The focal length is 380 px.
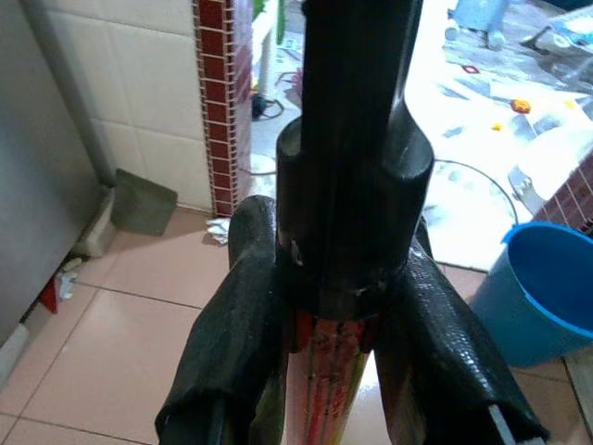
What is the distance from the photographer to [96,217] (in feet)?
3.009

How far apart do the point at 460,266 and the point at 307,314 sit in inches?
41.69

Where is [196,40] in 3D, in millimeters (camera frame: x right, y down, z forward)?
(-183, -335, 687)

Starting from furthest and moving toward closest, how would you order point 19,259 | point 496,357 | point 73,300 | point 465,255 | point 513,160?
point 513,160 → point 465,255 → point 73,300 → point 19,259 → point 496,357

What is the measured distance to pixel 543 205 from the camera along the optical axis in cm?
106.9

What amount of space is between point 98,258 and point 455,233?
38.31 inches

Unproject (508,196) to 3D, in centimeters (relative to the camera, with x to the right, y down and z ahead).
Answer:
(68.9, -9.1, 123.0)

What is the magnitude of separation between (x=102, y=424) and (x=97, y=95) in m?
0.683

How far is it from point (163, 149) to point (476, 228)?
2.966 ft

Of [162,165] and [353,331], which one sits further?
[162,165]

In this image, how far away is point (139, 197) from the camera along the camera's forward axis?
1003 millimetres

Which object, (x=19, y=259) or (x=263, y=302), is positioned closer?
(x=263, y=302)

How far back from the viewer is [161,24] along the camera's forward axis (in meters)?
0.680

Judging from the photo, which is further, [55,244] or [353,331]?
[55,244]

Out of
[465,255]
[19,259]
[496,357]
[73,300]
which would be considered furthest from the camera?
[465,255]

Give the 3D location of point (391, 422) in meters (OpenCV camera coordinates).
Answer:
(0.019, 0.039, 0.075)

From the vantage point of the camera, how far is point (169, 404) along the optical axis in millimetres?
56

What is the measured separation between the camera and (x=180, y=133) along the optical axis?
86.3cm

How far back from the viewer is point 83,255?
0.929 m

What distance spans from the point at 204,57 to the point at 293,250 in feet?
2.424

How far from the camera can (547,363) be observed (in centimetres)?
88.1

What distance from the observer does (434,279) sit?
0.067m

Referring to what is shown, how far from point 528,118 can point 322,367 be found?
1.811 metres
